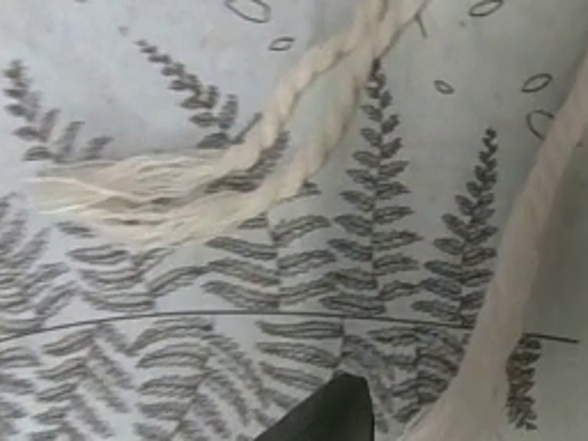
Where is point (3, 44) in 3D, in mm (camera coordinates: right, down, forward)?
(-53, -33, 207)

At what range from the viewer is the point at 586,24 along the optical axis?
0.156 metres

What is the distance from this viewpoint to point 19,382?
7.96 inches

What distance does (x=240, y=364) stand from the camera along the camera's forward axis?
0.595 feet

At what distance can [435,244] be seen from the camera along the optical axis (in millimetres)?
166

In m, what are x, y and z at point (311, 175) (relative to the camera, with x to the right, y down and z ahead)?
(0.004, -0.008, 0.177)

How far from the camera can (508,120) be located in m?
0.161

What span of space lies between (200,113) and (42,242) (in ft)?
0.133

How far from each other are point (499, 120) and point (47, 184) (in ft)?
0.290

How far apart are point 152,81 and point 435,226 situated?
61 millimetres

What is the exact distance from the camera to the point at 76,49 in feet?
0.655

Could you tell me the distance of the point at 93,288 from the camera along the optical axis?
0.196 meters

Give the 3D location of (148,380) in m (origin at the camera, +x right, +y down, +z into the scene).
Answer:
(-0.025, 0.029, 0.189)

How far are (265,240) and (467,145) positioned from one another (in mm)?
40

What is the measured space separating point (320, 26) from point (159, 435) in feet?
0.259

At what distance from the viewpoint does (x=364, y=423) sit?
140mm

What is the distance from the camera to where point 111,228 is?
194 millimetres
